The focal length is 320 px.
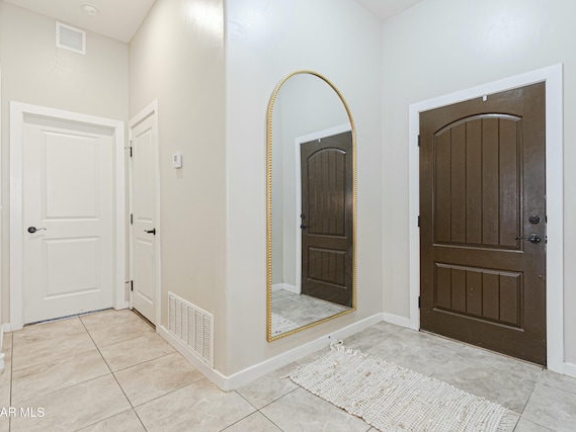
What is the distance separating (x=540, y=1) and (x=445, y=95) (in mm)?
813

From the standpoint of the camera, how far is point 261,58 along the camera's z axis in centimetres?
216

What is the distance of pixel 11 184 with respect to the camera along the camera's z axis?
120 inches

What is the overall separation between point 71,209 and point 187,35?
2.23 m

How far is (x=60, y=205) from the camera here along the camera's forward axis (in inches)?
131

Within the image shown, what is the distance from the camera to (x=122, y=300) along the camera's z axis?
3.63m

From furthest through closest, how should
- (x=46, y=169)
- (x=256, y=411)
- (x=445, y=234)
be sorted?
1. (x=46, y=169)
2. (x=445, y=234)
3. (x=256, y=411)

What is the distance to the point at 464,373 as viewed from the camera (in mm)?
2102

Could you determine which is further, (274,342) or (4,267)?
(4,267)

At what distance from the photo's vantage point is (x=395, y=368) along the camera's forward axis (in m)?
2.17

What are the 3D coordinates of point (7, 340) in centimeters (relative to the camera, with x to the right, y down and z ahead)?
(-240, 107, 279)

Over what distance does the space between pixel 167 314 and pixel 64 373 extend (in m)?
0.77

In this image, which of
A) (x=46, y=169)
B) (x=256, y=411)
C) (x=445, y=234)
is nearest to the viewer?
(x=256, y=411)

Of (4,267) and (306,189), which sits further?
(4,267)

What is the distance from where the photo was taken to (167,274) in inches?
110

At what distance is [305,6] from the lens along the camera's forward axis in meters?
2.45

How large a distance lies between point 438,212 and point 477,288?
69 cm

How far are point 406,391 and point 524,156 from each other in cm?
183

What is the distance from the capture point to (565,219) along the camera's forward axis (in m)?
2.09

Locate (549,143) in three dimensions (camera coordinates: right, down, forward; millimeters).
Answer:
(1813, -505, 2135)

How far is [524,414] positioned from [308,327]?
1379 mm

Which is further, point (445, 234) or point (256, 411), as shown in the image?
point (445, 234)

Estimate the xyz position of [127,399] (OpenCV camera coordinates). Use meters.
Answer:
(-0.94, 1.08, 1.89)
